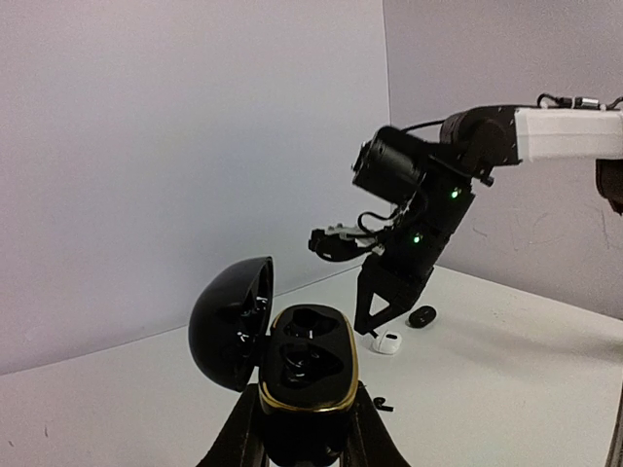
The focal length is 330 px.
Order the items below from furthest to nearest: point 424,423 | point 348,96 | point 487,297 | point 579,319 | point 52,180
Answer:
1. point 348,96
2. point 487,297
3. point 579,319
4. point 52,180
5. point 424,423

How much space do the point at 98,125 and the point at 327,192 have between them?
0.553m

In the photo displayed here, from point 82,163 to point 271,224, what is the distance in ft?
1.379

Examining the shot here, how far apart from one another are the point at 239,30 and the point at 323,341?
2.267 ft

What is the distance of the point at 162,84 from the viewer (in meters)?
0.531

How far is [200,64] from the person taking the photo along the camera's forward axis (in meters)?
0.567

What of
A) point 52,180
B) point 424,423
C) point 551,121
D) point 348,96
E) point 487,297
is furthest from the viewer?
point 348,96

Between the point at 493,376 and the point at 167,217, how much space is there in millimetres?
625

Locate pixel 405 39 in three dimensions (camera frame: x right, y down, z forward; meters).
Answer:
(0.302, -0.550, 0.831)

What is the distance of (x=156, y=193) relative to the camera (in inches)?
22.37

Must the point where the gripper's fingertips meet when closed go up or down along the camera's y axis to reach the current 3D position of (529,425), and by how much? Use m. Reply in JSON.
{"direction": "down", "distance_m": 0.205}

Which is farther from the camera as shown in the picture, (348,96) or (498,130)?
(348,96)

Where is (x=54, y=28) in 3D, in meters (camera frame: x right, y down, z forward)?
(-0.420, -0.337, 0.381)

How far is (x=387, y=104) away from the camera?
0.930 m

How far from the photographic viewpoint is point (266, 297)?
0.095 metres

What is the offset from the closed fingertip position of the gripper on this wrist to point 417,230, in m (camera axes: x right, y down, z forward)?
(0.112, -0.050, 0.217)

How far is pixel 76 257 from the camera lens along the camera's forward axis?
0.490 m

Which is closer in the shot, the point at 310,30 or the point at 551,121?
the point at 551,121

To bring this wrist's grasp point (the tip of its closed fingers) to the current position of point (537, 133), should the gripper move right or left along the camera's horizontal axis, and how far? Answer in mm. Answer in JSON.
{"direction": "right", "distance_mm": 232}

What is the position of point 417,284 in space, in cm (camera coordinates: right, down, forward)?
(11.7, 5.8, 31.9)

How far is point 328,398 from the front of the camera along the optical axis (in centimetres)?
6.7

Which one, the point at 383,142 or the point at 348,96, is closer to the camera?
the point at 383,142

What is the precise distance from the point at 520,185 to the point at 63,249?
97.4 cm

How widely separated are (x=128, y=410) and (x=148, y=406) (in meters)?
0.032

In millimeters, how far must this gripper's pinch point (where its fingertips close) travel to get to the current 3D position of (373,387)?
401

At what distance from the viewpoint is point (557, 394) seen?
1.129 feet

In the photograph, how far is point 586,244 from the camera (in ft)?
1.847
